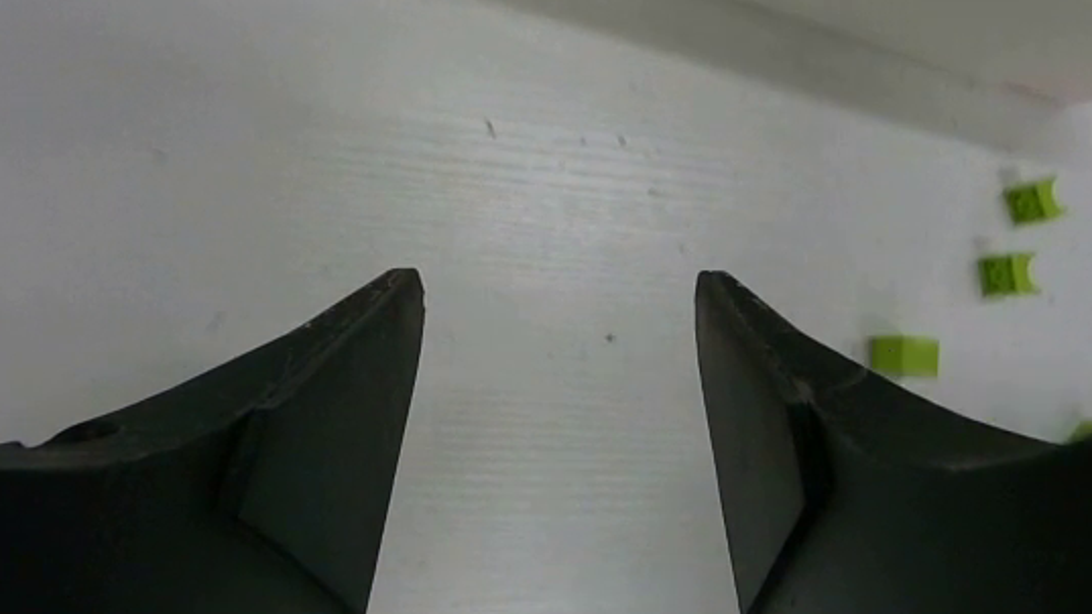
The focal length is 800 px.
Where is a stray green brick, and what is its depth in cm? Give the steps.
Pixel: (891, 352)
Edge pixels: (869, 356), (938, 356)
Apparent size = 938 - 869 = 69 px
Actual size ~ 2.3 cm
Distance from the camera = focal length * actual size / apparent size = 800 * 2.3 / 69 = 26.7 cm
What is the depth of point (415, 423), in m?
0.218
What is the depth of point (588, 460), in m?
0.235
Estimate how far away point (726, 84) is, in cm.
27.7
